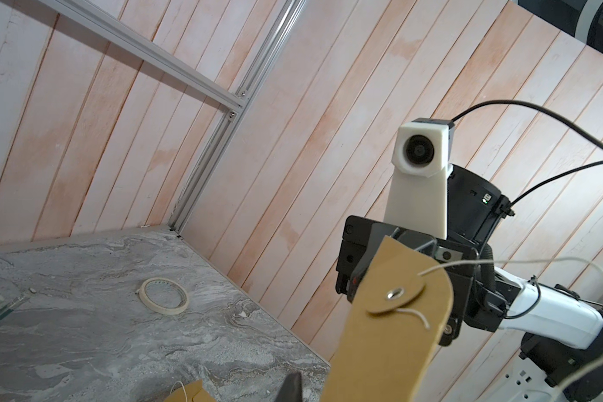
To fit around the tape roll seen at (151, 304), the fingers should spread 9.4 cm.
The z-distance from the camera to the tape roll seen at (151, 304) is 53.9 cm.
